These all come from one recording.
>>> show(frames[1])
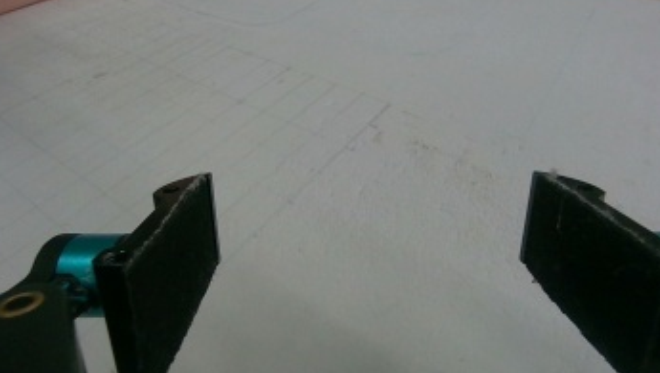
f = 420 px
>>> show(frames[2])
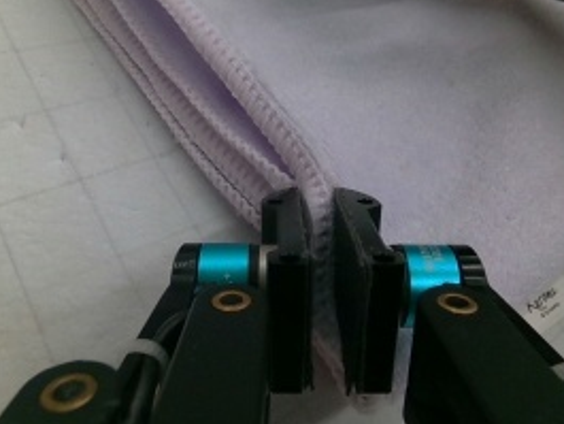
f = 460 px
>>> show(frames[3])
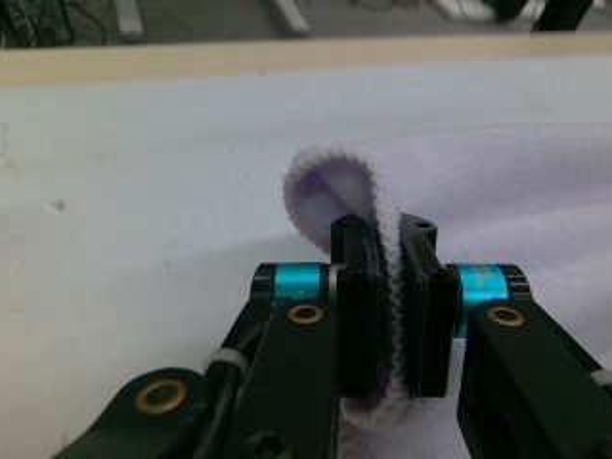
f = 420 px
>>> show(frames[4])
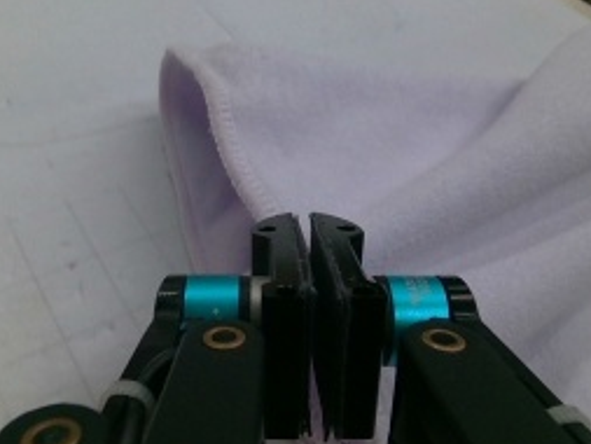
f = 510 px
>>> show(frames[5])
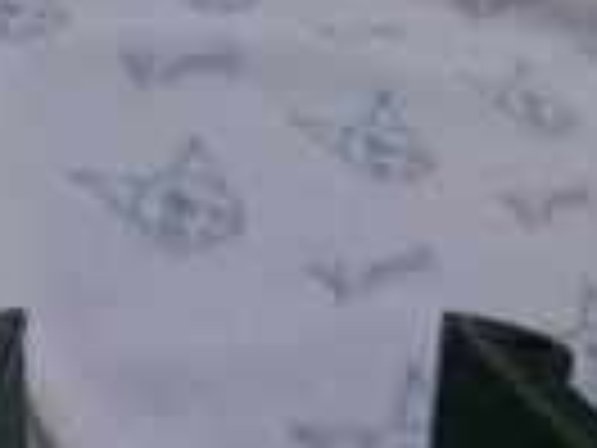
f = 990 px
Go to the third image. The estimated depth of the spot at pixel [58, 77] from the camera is 10.2in.
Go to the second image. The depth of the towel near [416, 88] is 6.1in.
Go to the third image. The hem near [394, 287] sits 3.4in from the camera.
